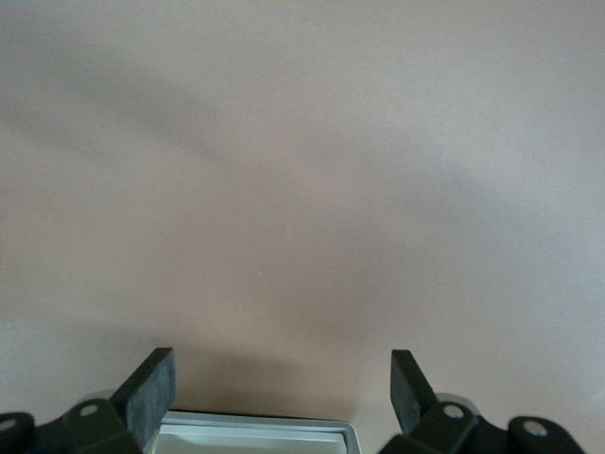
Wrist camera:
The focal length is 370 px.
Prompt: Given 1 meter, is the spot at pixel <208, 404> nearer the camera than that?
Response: yes

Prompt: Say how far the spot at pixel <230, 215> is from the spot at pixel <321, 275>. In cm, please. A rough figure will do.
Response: roughly 12 centimeters

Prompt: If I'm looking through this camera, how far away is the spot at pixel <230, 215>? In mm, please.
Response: Estimated at 369 millimeters.

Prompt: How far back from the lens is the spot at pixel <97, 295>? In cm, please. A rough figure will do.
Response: 40 centimeters, roughly.

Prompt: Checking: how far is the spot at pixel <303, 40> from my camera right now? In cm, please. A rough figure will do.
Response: Around 30 centimeters.

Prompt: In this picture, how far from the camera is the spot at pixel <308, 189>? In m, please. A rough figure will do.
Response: Around 0.36 meters.

